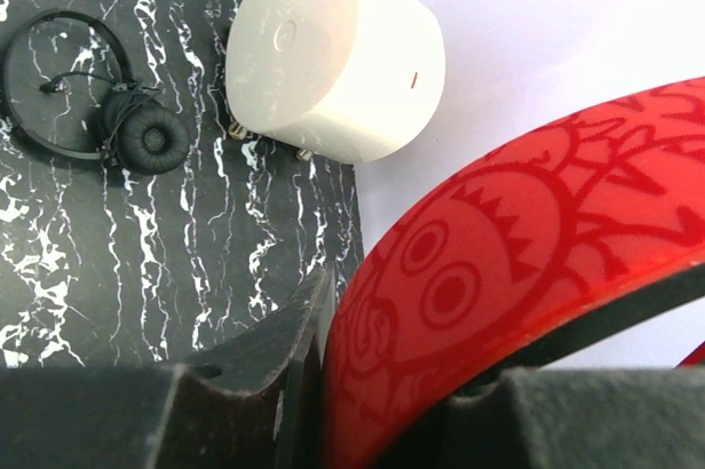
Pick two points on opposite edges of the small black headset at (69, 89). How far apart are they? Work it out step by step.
Real size ≈ 17.3 cm
Endpoints: (20, 26), (132, 170)
Size in the image = √((132 - 20)² + (170 - 26)²) = 182 px
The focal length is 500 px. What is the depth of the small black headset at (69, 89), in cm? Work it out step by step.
Distance from the camera = focal length · real size / size in the image = 500 · 17.3 / 182 = 47.5 cm
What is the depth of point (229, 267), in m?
0.63
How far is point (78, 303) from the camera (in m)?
0.47
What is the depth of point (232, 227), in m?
0.64
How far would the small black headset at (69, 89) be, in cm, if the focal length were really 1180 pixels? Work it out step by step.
Distance from the camera = focal length · real size / size in the image = 1180 · 17.3 / 182 = 112.2 cm
